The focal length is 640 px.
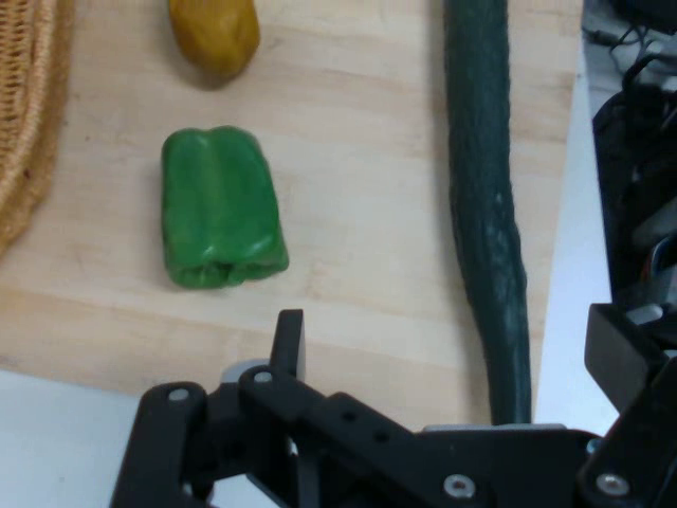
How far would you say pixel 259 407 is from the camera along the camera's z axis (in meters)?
0.129

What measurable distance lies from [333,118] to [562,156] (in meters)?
0.137

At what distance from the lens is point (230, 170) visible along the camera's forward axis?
0.320 m

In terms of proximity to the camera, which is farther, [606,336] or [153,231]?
[153,231]

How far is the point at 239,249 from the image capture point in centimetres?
30.8

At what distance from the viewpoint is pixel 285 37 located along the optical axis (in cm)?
40.3

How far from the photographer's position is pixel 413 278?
0.362 meters

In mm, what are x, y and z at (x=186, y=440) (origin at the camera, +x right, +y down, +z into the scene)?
(-27, 34, 115)

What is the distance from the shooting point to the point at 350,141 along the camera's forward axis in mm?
384

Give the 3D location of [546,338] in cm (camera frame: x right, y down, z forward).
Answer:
(11.4, 4.7, 35.4)

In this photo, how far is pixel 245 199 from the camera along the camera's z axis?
31.6cm

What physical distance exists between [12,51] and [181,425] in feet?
1.184

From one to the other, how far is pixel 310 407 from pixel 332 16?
0.339 meters

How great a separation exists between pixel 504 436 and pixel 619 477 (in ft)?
0.083

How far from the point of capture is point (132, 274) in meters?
0.364

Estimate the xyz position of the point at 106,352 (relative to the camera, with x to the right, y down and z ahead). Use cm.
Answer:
(-12.7, 5.5, 35.2)

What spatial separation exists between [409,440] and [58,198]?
32.9 centimetres

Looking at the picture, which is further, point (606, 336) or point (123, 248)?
point (123, 248)

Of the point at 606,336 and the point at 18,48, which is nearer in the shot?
the point at 606,336

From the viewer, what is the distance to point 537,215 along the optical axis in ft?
1.213

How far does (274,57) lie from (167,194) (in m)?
0.132
